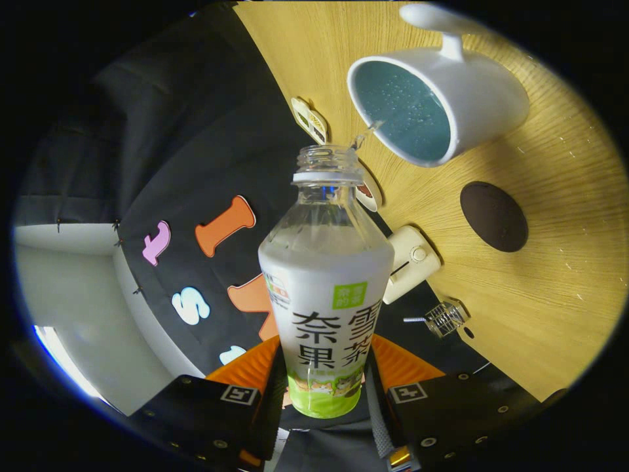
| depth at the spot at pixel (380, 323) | 69.5 centimeters. |
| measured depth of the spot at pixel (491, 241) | 18.5 centimeters. |
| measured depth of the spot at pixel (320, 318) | 7.8 centimeters. |
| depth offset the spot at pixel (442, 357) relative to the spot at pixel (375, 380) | 55.7 centimeters. |
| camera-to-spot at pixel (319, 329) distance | 8.0 centimeters. |
